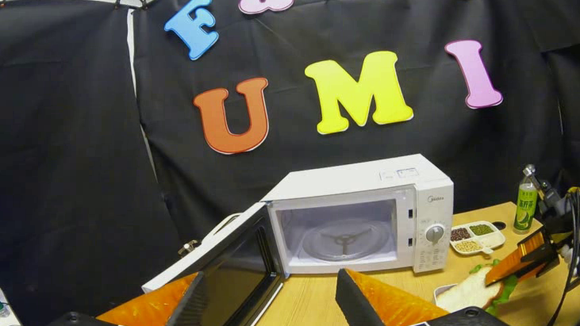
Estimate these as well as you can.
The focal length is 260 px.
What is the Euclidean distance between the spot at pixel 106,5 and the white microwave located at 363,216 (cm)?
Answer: 142.0
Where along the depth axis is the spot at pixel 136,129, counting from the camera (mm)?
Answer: 879
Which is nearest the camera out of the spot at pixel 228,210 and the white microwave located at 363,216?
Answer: white microwave located at 363,216
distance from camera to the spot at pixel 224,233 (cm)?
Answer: 39.3
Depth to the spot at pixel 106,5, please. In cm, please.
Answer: 69.8
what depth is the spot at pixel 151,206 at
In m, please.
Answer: 0.903
